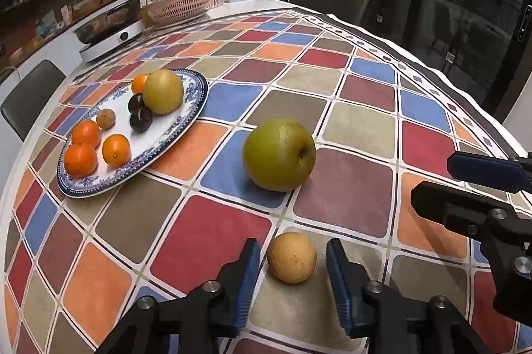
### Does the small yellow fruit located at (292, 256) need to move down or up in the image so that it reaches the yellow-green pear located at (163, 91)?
up

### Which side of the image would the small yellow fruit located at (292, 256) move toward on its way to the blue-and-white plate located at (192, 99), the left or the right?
left

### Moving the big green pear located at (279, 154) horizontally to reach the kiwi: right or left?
left

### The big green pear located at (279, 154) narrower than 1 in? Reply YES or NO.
NO

